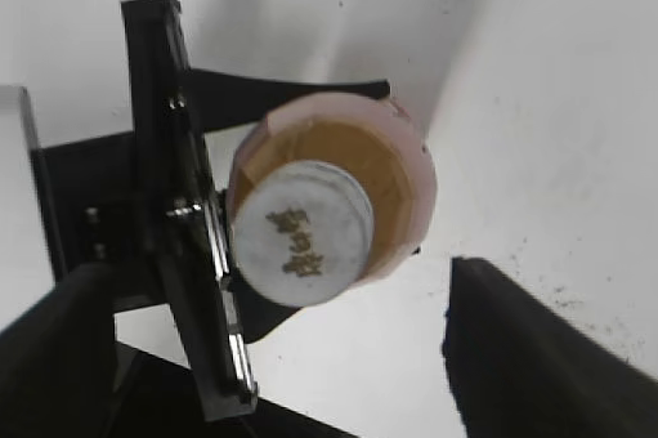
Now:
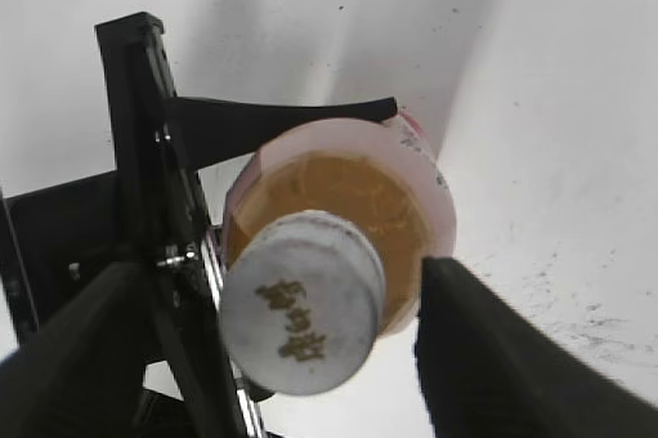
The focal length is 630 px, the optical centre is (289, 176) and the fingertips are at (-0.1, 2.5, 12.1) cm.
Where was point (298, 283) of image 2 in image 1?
[302, 211]
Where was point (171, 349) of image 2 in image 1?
[173, 292]
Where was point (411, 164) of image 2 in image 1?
[401, 133]
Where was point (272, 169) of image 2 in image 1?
[279, 129]
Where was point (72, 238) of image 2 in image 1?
[93, 187]
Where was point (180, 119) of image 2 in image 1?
[193, 87]
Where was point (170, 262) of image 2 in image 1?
[178, 212]
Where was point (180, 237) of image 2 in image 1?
[188, 192]
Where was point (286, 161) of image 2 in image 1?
[292, 123]
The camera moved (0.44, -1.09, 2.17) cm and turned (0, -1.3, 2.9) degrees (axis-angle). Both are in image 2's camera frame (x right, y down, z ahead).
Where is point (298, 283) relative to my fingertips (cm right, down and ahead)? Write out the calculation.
Same point in image 1: (302, 211)
Lens distortion: small
Corrected for the turn = (302, 211) rotated by (0, 1.3, -2.9) degrees = (318, 210)
Disparity in y = 210 - 283 = -73 px
Pixels from centre = 210 - 176 = 34 px
Depth = (focal length × move down - pixels from centre × move ahead) / disparity = (630 × (-1.09) - 34 × 2.17) / (-73) = (-686.7 - 73.78) / (-73) = -760.48 / (-73) = 10.4 cm
Right of the camera = (x - centre x) × depth / focal length = (298 - 289) × 10.4 / 630 = 0.1 cm
Down from the camera = (y - centre y) × depth / focal length = (283 - 176) × 10.4 / 630 = 1.8 cm
From the fingertips = (right, down, depth) - fingertips = (0.1, 1.8, 10.4) - (-0.1, 2.5, 12.1) = (0.2, -0.7, -1.7) cm
Between the fingers? maybe
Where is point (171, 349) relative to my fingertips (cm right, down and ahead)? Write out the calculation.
Same point in image 1: (173, 292)
Lens distortion: small
Corrected for the turn = (173, 292) rotated by (0, 1.3, -2.9) degrees = (194, 297)
Disparity in y = 297 - 349 = -52 px
Pixels from centre = 297 - 176 = 121 px
Depth = (focal length × move down - pixels from centre × move ahead) / disparity = (630 × (-1.09) - 121 × 2.17) / (-52) = (-686.7 - 262.57) / (-52) = -949.27 / (-52) = 18.3 cm
Right of the camera = (x - centre x) × depth / focal length = (171 - 289) × 18.3 / 630 = -3.4 cm
Down from the camera = (y - centre y) × depth / focal length = (349 - 176) × 18.3 / 630 = 5.0 cm
From the fingertips = (right, down, depth) - fingertips = (-3.4, 5.0, 18.3) - (-0.1, 2.5, 12.1) = (-3.3, 2.5, 6.2) cm
Between the fingers? no
